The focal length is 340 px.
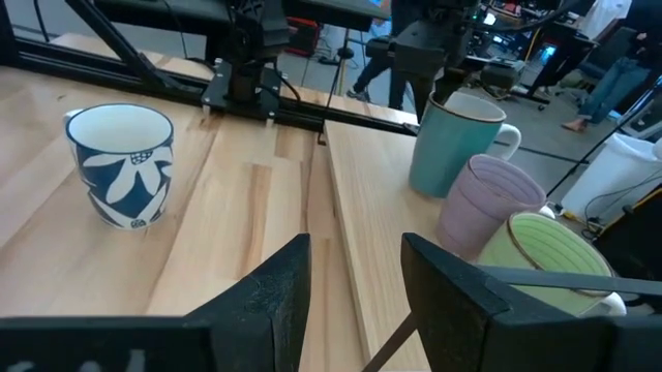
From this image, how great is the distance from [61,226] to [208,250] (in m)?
0.14

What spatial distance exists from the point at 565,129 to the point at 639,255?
251.5 centimetres

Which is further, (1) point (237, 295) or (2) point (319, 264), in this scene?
(2) point (319, 264)

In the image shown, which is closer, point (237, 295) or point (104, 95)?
point (237, 295)

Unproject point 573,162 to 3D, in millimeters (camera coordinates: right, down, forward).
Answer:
(2306, -237, 3126)

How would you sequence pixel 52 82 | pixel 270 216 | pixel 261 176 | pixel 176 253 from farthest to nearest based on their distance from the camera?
pixel 52 82, pixel 261 176, pixel 270 216, pixel 176 253

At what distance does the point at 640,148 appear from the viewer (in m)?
2.05

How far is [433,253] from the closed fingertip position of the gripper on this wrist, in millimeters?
27

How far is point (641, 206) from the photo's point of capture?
184.4cm

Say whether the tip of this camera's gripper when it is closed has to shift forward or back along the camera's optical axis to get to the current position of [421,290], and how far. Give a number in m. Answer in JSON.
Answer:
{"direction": "back", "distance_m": 0.021}

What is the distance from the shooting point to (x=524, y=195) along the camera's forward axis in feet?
1.11

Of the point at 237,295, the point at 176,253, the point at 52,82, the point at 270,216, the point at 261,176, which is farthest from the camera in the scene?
the point at 52,82

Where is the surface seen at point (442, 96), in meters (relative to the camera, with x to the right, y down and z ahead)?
(0.138, -0.111, 0.407)

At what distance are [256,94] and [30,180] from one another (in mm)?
335

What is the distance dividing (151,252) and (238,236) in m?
0.09

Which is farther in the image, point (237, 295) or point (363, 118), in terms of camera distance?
point (363, 118)

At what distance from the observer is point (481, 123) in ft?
1.22

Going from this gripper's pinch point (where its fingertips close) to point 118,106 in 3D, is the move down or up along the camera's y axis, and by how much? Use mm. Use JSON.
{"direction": "up", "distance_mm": 100}

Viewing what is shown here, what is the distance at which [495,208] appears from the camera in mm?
324

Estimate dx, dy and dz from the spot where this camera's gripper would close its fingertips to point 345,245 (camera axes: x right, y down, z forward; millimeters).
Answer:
(8, 44, 258)

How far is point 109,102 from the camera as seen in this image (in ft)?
1.68

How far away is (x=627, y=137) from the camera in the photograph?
84.14 inches

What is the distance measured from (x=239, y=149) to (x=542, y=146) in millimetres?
3532

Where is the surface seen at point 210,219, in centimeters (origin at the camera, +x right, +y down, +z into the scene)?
(-13.9, 3.7, 39.2)

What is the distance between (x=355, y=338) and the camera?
32.9cm

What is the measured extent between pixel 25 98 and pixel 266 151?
0.34m

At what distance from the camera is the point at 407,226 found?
0.41 meters
